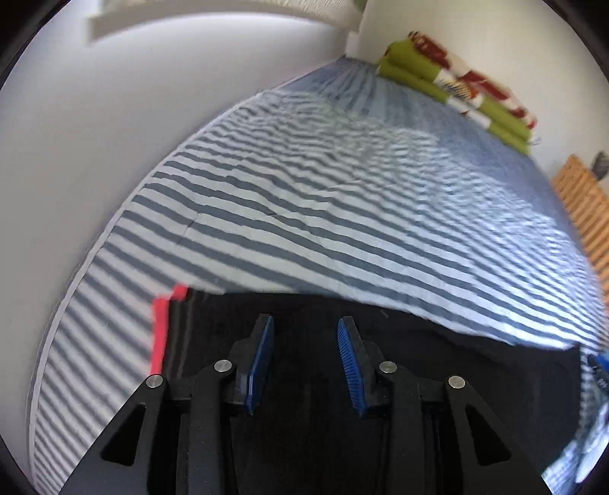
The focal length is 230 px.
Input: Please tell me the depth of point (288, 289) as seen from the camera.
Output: Close to 212 millimetres.
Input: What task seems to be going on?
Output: Handling dark cloth, perhaps folding it
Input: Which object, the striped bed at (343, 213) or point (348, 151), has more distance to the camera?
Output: Point (348, 151) is more distant.
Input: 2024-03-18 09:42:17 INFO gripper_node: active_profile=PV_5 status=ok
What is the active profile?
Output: PV_5
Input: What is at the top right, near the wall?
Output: It is a stack of folded green cloths with a red and white patterned one on top.
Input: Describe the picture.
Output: A two-fingered gripper is over a black cloth with a red edge on a striped bed, with folded fabrics stacked at the far end.
